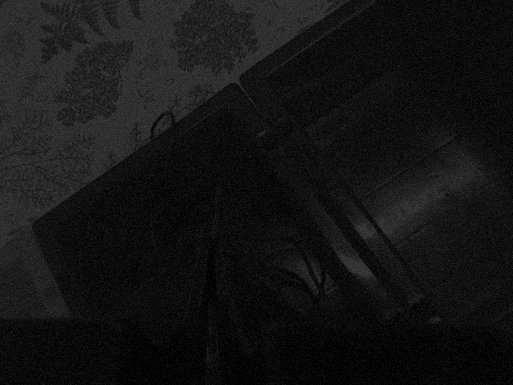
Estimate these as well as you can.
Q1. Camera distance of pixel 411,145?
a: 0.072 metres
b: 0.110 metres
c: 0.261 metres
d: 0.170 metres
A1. c: 0.261 metres

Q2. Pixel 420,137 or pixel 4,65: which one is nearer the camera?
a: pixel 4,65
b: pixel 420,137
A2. b: pixel 420,137

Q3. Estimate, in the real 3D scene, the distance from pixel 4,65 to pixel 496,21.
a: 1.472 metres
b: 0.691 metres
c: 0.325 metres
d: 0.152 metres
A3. c: 0.325 metres

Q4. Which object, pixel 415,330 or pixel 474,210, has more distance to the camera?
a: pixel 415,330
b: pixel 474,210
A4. b: pixel 474,210

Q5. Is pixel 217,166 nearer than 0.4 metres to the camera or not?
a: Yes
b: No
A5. a: Yes

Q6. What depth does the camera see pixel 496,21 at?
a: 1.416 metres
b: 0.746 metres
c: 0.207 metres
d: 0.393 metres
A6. c: 0.207 metres

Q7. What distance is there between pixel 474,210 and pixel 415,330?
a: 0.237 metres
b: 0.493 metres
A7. a: 0.237 metres

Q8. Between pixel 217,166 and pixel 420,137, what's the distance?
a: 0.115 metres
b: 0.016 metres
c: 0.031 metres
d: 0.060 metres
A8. a: 0.115 metres

